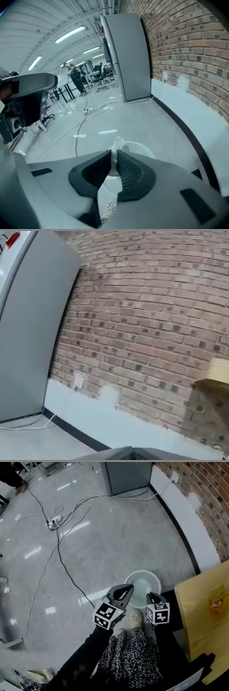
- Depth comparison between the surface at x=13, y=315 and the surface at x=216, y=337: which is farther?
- The surface at x=13, y=315.
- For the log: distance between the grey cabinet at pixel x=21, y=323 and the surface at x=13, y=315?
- Approximately 81 millimeters.
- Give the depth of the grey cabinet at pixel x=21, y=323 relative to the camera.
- Approximately 940 millimeters.
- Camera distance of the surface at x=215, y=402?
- Approximately 618 millimeters.
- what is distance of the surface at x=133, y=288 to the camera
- Approximately 1035 millimeters.
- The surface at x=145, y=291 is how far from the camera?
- Approximately 981 millimeters.
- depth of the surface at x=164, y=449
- Approximately 668 millimeters.
